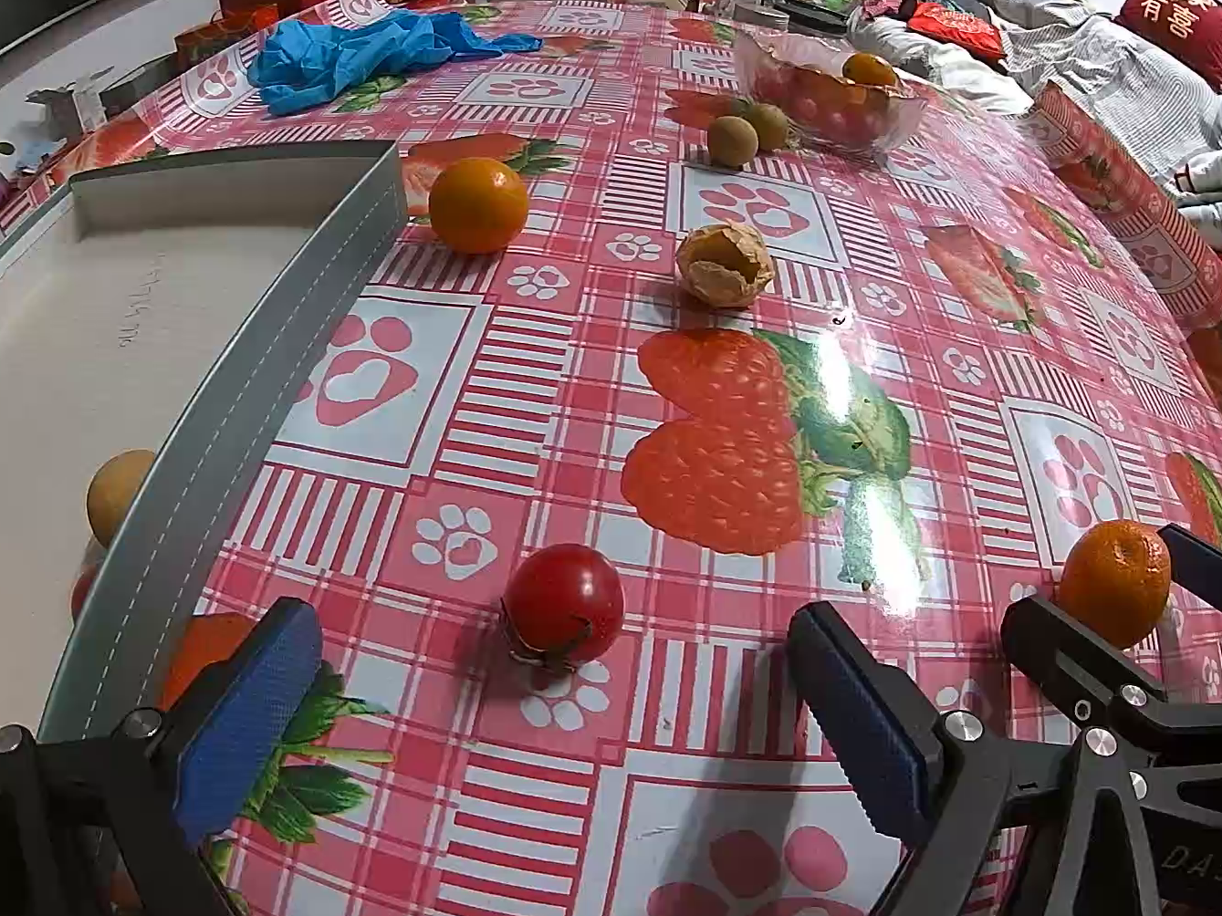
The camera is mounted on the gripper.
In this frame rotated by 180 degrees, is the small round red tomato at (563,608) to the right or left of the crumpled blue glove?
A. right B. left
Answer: B
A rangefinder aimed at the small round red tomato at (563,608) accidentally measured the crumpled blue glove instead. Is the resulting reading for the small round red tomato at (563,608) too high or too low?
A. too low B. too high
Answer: B
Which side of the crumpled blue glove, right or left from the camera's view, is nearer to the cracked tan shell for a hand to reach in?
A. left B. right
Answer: B
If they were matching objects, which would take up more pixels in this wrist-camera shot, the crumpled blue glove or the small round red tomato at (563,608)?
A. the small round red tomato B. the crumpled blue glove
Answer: A
